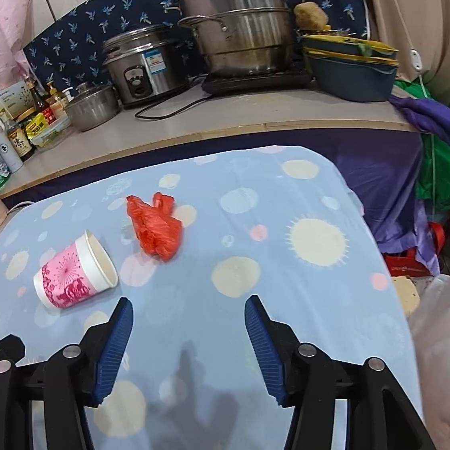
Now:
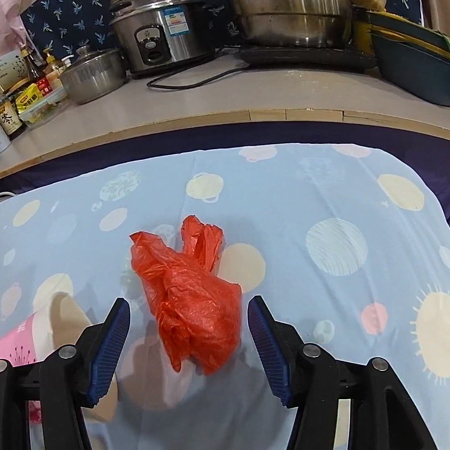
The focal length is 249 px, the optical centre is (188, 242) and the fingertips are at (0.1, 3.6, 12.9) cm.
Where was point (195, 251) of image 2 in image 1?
[159, 206]
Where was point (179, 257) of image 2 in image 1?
[149, 206]
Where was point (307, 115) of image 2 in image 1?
[239, 130]
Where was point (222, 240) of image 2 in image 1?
[174, 203]
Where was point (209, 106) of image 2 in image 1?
[182, 130]
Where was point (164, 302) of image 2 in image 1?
[142, 225]
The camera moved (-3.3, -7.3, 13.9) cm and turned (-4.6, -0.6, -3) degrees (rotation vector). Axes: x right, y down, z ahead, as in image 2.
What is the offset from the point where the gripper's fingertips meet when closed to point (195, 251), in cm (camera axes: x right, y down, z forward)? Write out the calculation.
Match in image 1: (159, 206)
Lens distortion: small
Without the rotation = (159, 206) rotated by (4.6, 0.6, 3) degrees = (164, 184)
Shift in y = 184 − 251 = -67 px
Pixels from centre = 184 − 242 = -58 px
Depth = (focal length × move down − pixels from centre × move ahead) / shift = (249 × (-7.3) − (-58) × 13.9) / (-67) = (-1817.7 − (-806.2)) / (-67) = -1011.5 / (-67) = 15.1 cm
Right of the camera = (x − centre x) × depth / focal length = (195 − 188) × 15.1 / 249 = 0.4 cm
Down from the camera = (y − centre y) × depth / focal length = (251 − 242) × 15.1 / 249 = 0.5 cm
Offset = (right, down, depth) − fingertips = (0.4, 0.5, 15.1) − (0.1, 3.6, 12.9) = (0.3, -3.1, 2.2) cm
Would the fingertips close on that exact spot? no
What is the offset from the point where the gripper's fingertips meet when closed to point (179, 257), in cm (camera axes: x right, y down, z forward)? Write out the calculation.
Match in image 1: (149, 206)
Lens distortion: small
Without the rotation = (149, 206) rotated by (4.6, 0.6, 3) degrees = (154, 183)
Shift in y = 183 − 257 = -74 px
Pixels from centre = 183 − 242 = -59 px
Depth = (focal length × move down − pixels from centre × move ahead) / shift = (249 × (-7.3) − (-59) × 13.9) / (-74) = (-1817.7 − (-820.1)) / (-74) = -997.6 / (-74) = 13.5 cm
Right of the camera = (x − centre x) × depth / focal length = (179 − 188) × 13.5 / 249 = -0.5 cm
Down from the camera = (y − centre y) × depth / focal length = (257 − 242) × 13.5 / 249 = 0.8 cm
Offset = (right, down, depth) − fingertips = (-0.5, 0.8, 13.5) − (0.1, 3.6, 12.9) = (-0.6, -2.8, 0.6) cm
Would the fingertips close on that exact spot? no
